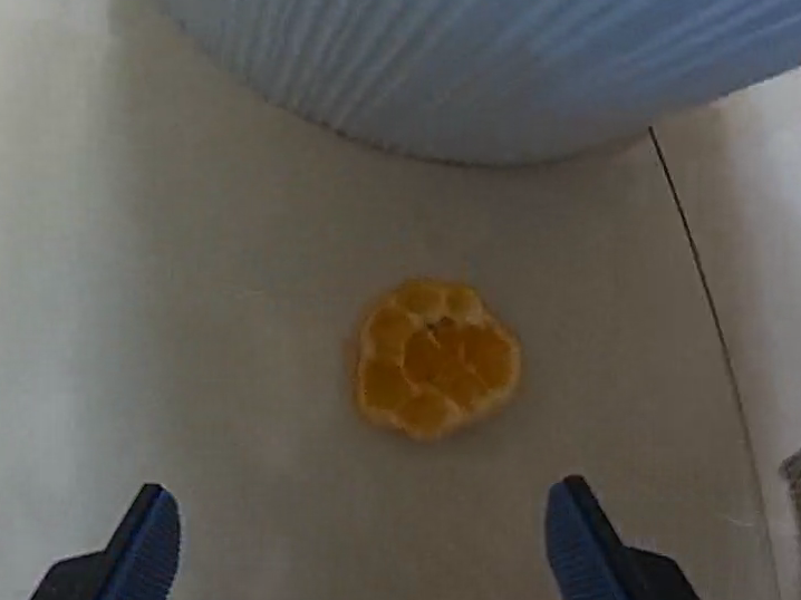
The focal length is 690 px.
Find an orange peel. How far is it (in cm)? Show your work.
Pixel: (435, 361)
Edge pixels: (348, 359), (522, 359)
Size in pixels = 522 - 348 = 174 px
Physical size ≈ 4.7 cm
Depth = focal length * physical size / size in pixels = 690 * 4.7 / 174 = 18.6 cm
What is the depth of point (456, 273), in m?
0.197
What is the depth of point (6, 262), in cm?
16.1
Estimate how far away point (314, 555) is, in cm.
17.8
